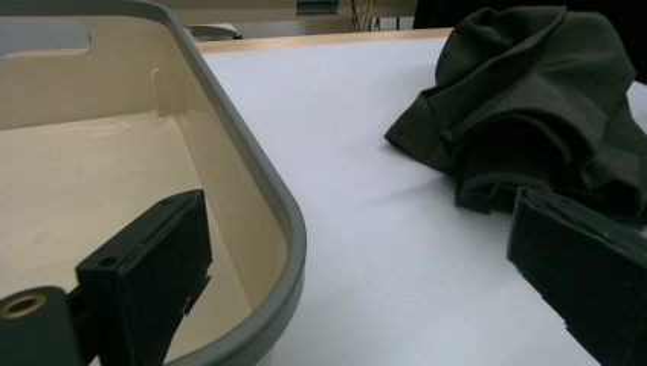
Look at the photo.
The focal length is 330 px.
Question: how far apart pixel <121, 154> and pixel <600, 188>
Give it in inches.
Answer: 12.6 inches

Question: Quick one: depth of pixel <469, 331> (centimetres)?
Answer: 17.4 centimetres

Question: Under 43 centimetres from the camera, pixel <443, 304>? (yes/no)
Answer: yes

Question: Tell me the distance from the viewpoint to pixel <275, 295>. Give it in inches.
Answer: 3.2 inches

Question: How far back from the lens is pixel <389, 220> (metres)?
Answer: 0.229 metres

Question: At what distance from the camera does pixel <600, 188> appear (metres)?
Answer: 0.195 metres

